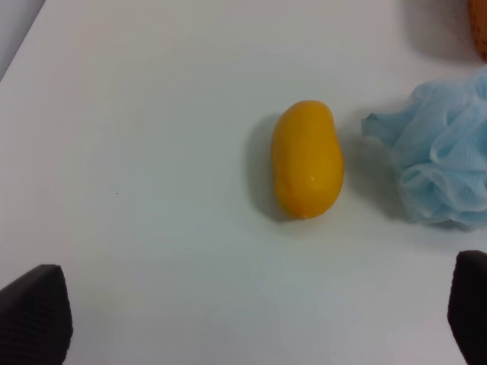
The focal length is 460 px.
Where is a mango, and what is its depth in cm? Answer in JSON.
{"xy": [307, 159], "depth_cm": 29.5}
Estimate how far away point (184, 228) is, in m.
0.325
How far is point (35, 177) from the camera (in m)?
0.347
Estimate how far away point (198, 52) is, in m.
0.408
